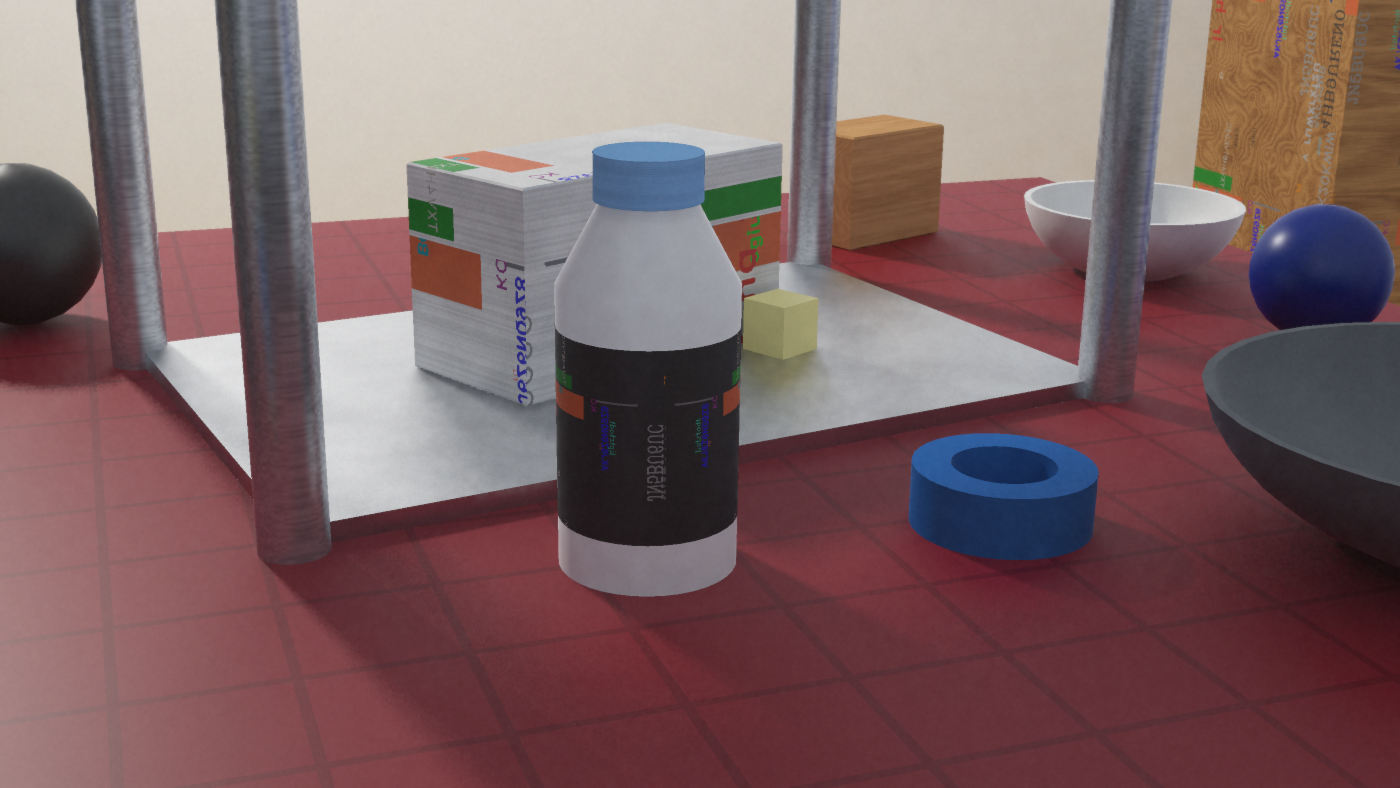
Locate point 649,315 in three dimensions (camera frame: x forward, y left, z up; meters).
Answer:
(0.435, 0.013, 0.020)

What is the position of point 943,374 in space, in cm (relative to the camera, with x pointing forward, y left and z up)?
(63.2, -9.1, 0.7)

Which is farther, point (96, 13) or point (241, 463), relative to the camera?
point (96, 13)

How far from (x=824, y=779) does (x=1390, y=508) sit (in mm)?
172

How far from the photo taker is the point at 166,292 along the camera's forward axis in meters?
0.75

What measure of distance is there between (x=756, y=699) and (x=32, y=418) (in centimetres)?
31.7

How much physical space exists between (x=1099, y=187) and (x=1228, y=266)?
249mm

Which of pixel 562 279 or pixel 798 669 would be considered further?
pixel 562 279

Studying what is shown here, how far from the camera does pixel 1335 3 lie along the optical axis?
2.41 metres

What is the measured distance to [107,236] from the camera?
631mm

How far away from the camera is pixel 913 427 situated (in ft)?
1.94

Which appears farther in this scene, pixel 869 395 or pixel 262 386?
pixel 869 395

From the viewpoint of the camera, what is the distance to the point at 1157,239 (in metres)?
0.76

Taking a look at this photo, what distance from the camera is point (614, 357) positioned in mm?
440

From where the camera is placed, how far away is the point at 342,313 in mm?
725

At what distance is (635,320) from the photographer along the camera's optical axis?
1.430 ft

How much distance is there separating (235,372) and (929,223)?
0.40 meters
